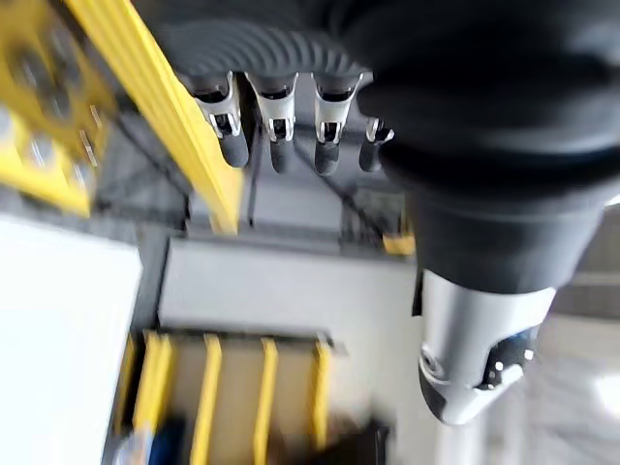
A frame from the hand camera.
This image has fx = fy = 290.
**Question:** Need the farther of pixel <501, 87> and pixel <474, 259> from the camera.
**Answer:** Between pixel <501, 87> and pixel <474, 259>, the more distant from the lens is pixel <474, 259>.

**Question:** Is pixel <555, 148> nearer to the camera than pixel <517, 327>, or the other way round?
**Answer:** For pixel <517, 327> versus pixel <555, 148>, closer to the camera is pixel <555, 148>.

**Question:** How much distance separates the camera from pixel <225, 27>?
**Answer:** In camera coordinates, pixel <225, 27> has a depth of 6.3cm.

**Question:** I want to know how far pixel <232, 107> is from the camera.
**Answer:** Pixel <232, 107> lies at roughly 11.7cm from the camera.

**Question:** Estimate depth: pixel <505, 215>.
**Answer:** The depth of pixel <505, 215> is 7.0cm.

